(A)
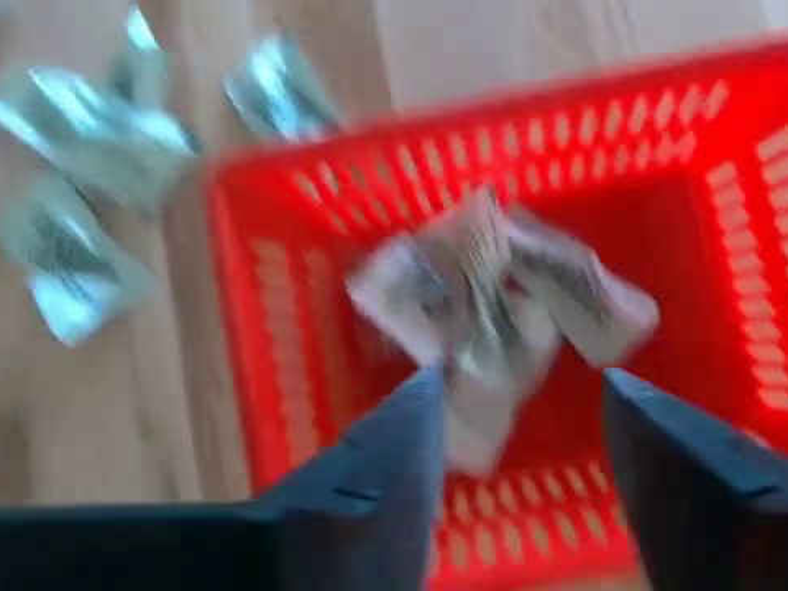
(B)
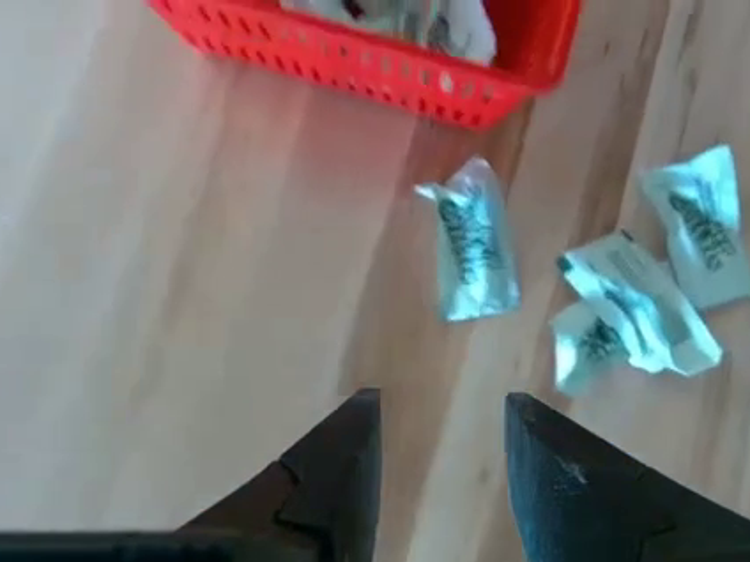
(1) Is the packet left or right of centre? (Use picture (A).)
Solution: left
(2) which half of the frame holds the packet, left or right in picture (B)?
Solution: right
